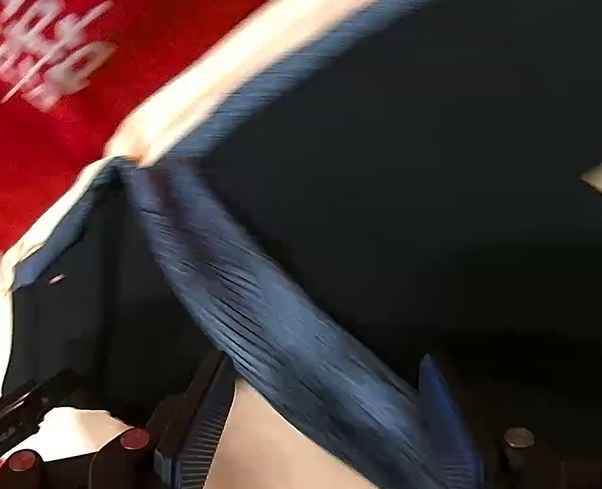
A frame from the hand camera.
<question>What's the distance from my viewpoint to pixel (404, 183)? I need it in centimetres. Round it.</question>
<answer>~18 cm</answer>
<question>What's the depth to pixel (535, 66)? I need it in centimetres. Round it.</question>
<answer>~15 cm</answer>
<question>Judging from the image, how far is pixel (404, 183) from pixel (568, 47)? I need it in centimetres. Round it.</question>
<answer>~10 cm</answer>
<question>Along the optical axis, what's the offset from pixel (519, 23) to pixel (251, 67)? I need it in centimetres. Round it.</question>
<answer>~10 cm</answer>
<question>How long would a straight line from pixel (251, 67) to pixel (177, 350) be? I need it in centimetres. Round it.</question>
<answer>~19 cm</answer>
